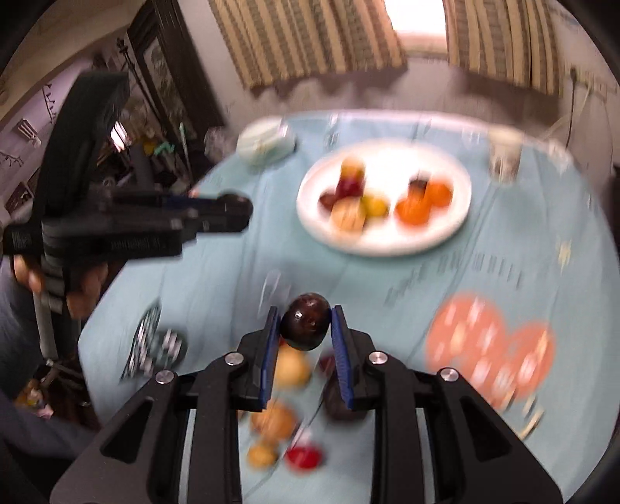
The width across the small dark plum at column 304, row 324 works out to 2.3 cm.
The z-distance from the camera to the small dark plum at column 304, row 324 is 11.5 cm.
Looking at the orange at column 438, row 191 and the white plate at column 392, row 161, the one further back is the white plate.
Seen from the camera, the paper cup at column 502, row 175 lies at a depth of 27.2 cm.
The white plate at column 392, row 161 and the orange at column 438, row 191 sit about 13.6 cm from each other.
